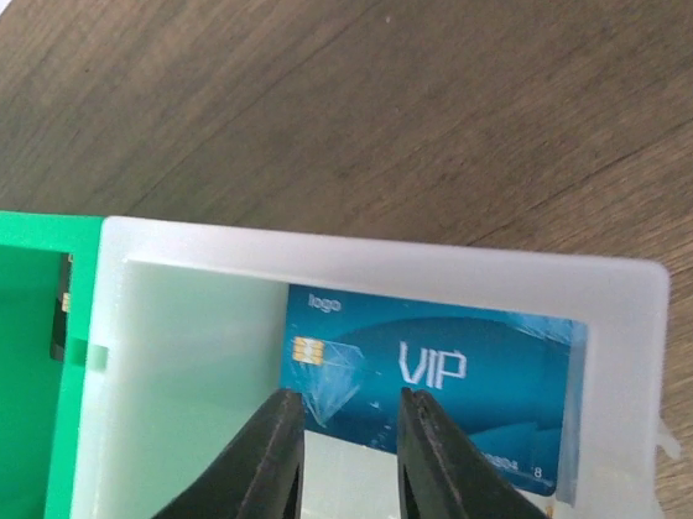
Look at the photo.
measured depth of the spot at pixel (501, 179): 15.7 cm
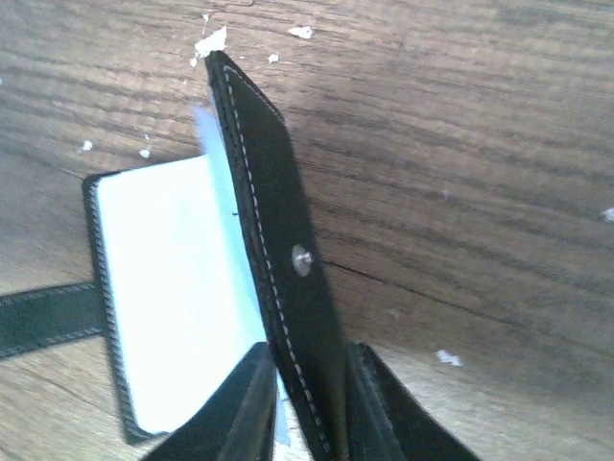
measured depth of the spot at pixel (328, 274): 15.3 cm
